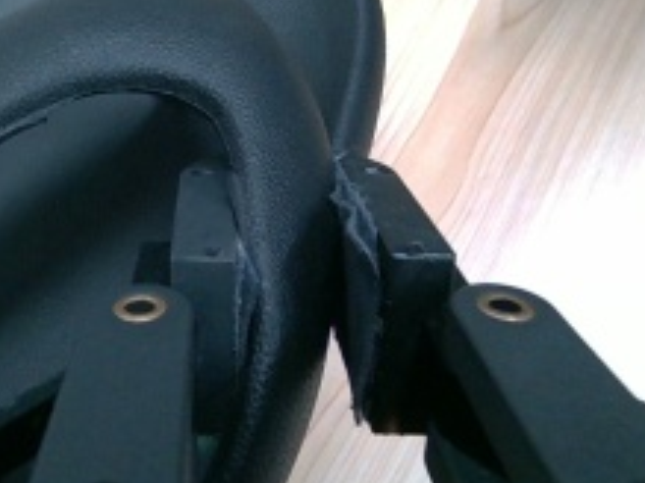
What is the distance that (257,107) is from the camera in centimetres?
9.2

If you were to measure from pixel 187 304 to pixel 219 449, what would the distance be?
0.83 inches

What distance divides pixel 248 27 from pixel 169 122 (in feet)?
0.120

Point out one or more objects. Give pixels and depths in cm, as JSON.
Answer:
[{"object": "sandal", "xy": [36, 113], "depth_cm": 8.9}]

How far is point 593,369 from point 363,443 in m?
0.124

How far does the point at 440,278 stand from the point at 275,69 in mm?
40

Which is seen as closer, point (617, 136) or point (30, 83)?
point (30, 83)

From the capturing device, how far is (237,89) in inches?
3.60

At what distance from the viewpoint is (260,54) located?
9.5 centimetres

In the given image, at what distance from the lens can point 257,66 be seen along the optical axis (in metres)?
0.093

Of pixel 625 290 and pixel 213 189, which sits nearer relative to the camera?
pixel 213 189

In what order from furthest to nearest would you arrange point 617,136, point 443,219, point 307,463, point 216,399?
point 617,136
point 443,219
point 307,463
point 216,399

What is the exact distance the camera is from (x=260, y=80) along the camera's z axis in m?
0.093

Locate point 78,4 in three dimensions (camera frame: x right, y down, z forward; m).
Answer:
(-0.037, -0.036, 0.091)

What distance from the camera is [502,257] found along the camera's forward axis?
0.699ft

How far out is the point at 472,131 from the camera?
0.732 ft

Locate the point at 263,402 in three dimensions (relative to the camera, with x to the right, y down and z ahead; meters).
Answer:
(-0.008, 0.021, 0.083)

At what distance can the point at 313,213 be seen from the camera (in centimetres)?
9.4
